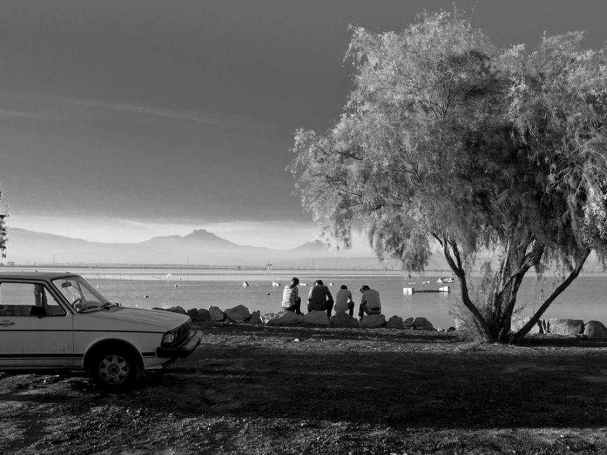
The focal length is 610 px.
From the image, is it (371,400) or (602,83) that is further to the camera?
(602,83)

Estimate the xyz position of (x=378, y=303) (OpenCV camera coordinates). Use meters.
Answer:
(2.56, 2.61, 21.05)

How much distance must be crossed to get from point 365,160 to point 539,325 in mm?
9977

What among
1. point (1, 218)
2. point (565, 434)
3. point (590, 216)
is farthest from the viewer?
point (1, 218)

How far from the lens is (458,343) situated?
1516 centimetres

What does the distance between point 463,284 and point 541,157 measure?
3.33m

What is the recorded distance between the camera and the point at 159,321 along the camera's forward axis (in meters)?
9.38

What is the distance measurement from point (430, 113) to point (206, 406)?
8298 mm

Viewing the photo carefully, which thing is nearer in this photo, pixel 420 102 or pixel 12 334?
pixel 12 334

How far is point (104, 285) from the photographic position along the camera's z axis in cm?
5148

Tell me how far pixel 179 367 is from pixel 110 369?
216cm

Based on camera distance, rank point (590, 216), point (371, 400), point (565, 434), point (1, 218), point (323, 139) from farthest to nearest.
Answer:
point (1, 218), point (323, 139), point (590, 216), point (371, 400), point (565, 434)

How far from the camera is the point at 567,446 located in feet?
22.8

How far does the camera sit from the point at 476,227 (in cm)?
1358

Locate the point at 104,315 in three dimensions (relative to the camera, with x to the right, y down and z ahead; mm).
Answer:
(-3035, 1333, 9206)

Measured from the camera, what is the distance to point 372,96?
46.6 feet

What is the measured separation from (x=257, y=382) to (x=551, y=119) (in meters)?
8.13

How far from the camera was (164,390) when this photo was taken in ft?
30.6

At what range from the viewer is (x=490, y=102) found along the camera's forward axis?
45.0 feet

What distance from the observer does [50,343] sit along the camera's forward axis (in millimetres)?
9016

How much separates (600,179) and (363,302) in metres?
10.2

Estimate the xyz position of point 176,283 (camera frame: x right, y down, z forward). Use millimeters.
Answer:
(-12270, 5389, 58489)

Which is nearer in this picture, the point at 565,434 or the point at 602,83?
the point at 565,434
